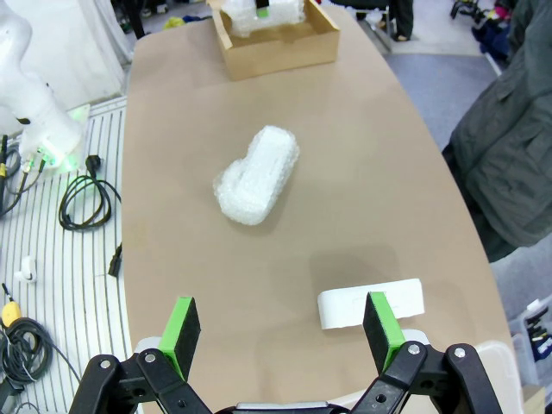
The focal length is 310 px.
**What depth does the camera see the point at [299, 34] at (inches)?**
27.3 inches.

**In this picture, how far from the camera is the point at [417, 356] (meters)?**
0.087 meters.

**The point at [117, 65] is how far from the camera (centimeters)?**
171.6 centimeters.

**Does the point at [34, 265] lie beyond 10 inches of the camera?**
Yep.

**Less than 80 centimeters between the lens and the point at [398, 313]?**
Yep.

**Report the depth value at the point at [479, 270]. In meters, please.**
0.448 meters.

